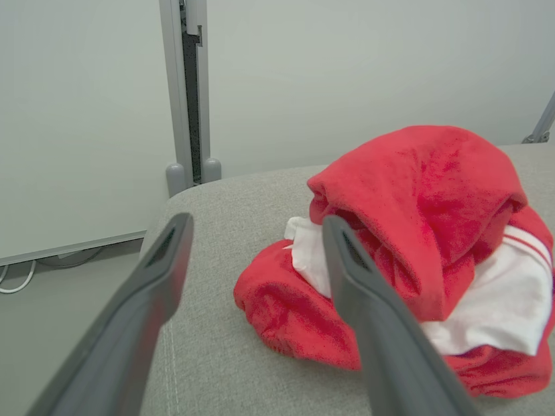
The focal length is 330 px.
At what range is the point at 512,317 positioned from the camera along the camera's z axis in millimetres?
183

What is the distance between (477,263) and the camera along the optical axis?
0.661 feet

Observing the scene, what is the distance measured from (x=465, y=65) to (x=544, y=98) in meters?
0.398

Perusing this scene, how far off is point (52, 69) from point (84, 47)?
0.202 ft

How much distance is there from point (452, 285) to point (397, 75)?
2.219 ft

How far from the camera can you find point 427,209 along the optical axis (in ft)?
0.660

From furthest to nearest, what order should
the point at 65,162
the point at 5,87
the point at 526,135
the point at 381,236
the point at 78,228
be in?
the point at 526,135
the point at 78,228
the point at 65,162
the point at 5,87
the point at 381,236

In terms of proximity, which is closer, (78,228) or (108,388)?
(108,388)

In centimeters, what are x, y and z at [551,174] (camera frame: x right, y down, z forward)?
(39.2, -4.8, 47.6)

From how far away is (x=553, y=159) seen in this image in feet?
1.762

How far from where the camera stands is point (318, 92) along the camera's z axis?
2.291 ft

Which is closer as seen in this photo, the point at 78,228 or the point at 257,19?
the point at 257,19

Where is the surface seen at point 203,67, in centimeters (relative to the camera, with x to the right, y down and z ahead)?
(-13.4, -25.5, 58.2)

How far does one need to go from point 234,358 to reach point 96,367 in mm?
189

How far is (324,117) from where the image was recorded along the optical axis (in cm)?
74.4

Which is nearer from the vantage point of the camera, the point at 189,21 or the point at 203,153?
the point at 189,21

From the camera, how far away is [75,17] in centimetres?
46.6

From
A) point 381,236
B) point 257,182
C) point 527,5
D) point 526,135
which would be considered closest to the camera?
point 381,236

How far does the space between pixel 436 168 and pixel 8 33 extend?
59.2 centimetres

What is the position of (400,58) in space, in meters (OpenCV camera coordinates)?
(0.269, -0.328, 0.723)

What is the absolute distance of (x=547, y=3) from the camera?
2.556 feet

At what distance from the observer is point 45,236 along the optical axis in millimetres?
644

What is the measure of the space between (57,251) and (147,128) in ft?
1.118
